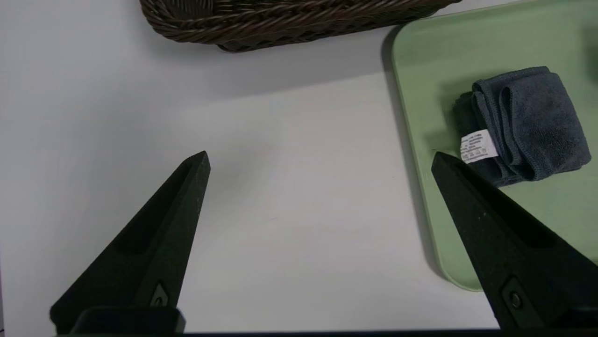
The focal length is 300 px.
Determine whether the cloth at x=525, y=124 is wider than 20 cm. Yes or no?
no

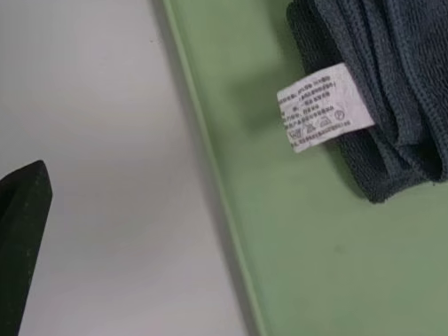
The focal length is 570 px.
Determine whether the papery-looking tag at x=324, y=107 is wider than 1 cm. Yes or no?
yes

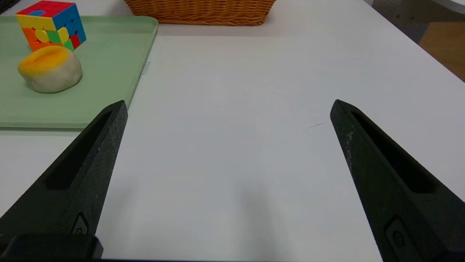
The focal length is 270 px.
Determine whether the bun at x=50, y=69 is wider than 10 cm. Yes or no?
no

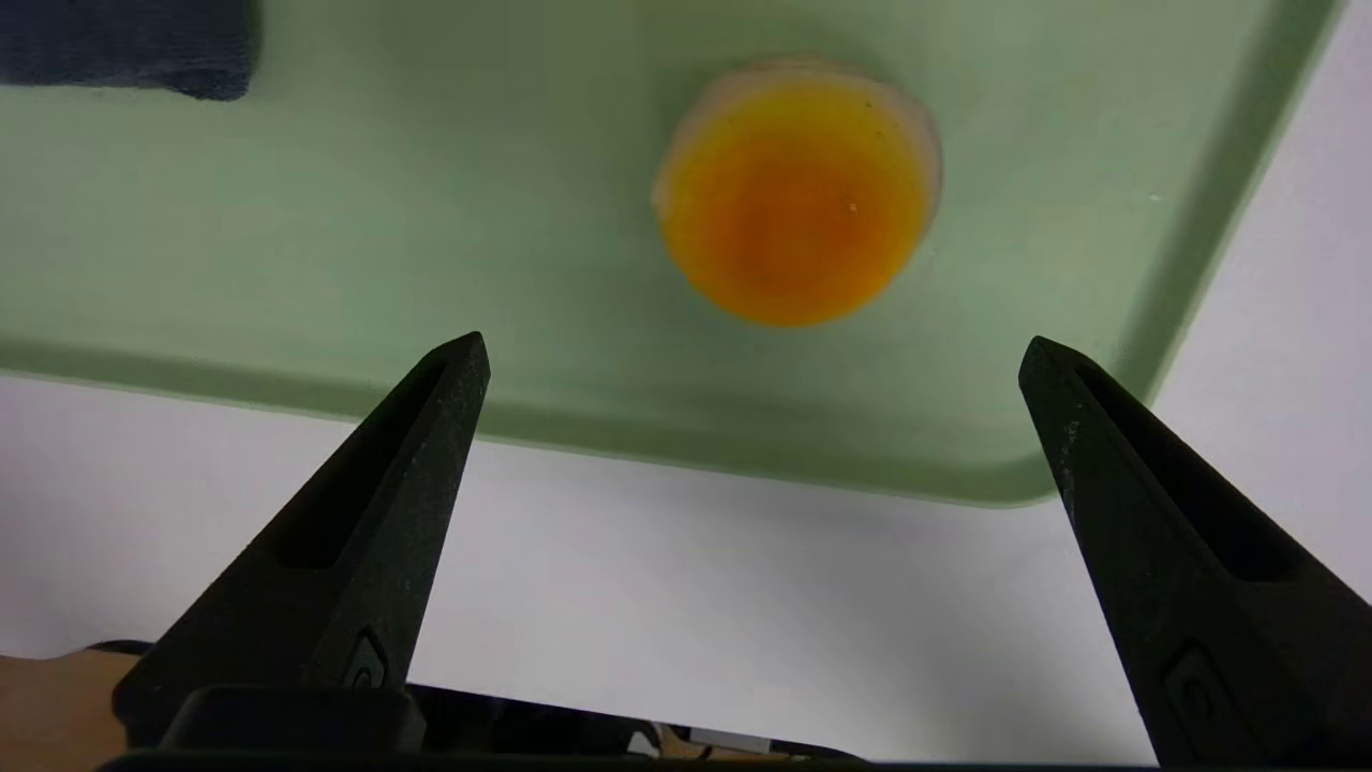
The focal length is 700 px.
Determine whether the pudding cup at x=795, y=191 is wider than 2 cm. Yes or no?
yes

